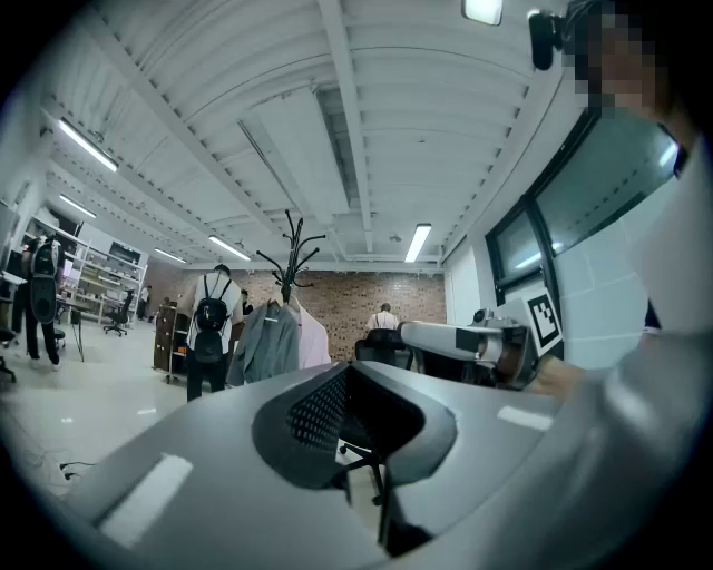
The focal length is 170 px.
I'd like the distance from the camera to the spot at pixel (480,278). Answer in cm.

Approx. 213.4 cm.

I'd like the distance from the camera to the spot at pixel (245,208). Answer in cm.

Approx. 226.9 cm.

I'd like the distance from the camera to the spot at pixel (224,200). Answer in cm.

Approx. 230.6 cm.

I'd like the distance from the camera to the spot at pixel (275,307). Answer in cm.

Approx. 79.1 cm.

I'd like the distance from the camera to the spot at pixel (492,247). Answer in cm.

Approx. 215.7 cm.

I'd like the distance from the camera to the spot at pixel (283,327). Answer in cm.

Approx. 65.8 cm.

